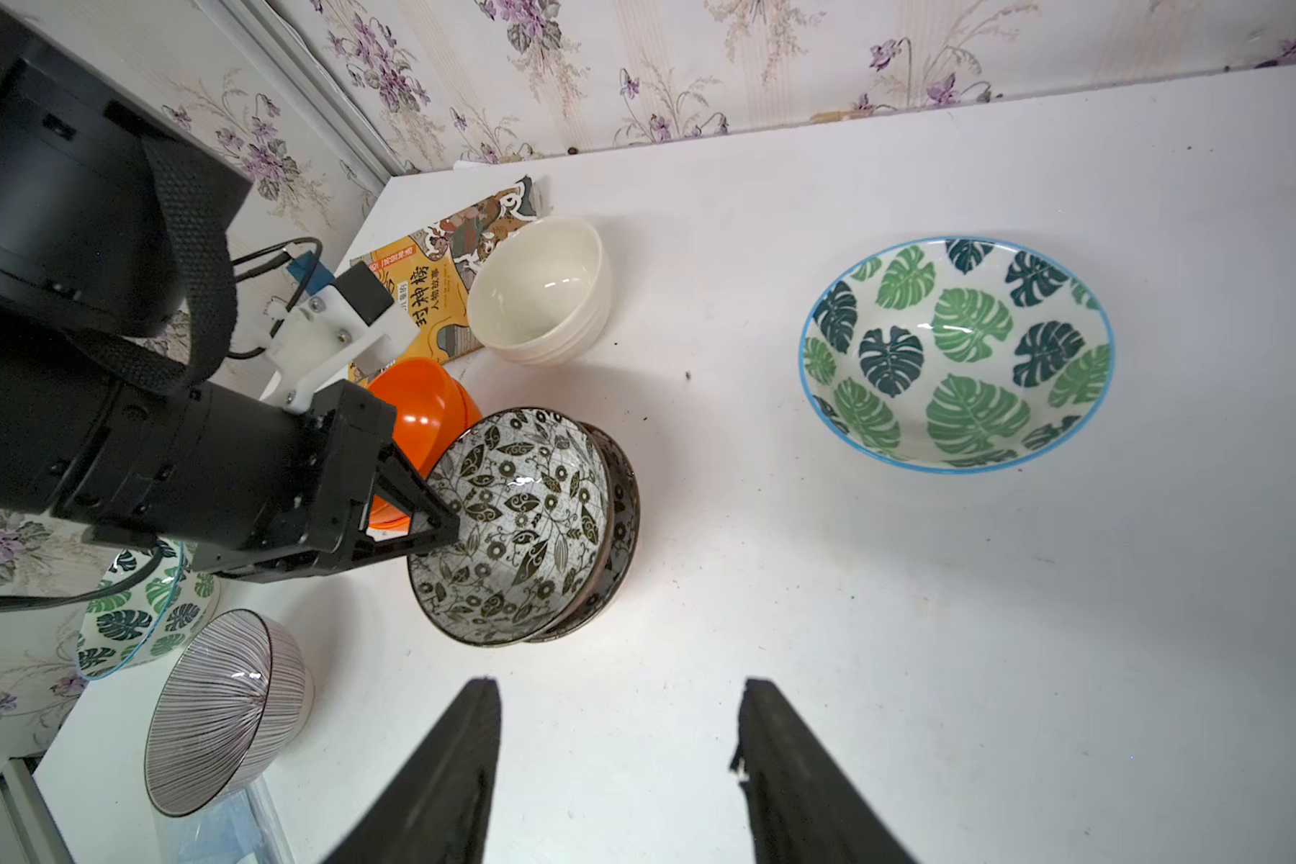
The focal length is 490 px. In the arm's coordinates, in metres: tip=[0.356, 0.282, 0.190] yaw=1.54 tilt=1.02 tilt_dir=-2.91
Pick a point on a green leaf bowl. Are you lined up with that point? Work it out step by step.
Green leaf bowl: pixel (958, 352)
Spot straight below the gripper: (755, 711)
Gap right in the picture ≈ 0.132 m
Gap up in the picture ≈ 0.163 m
Picture right, in the arm's axes = (cos(yaw), sin(yaw)) = (cos(1.54), sin(1.54)) = (0.031, 1.000)
Picture up, in the arm's axes = (-sin(yaw), cos(yaw)) = (-1.000, 0.031)
Move = gap right × picture right + gap up × picture up = 0.132 × (0.031, 1.000) + 0.163 × (-1.000, 0.031) = (-0.159, 0.137) m
New position = tip + move = (0.356, 0.282) + (-0.159, 0.137) = (0.197, 0.419) m
Length of the move = √((-0.159)² + 0.137²) = 0.210 m
Lined up (within 0.02 m)? 0.210 ≥ 0.02, so no
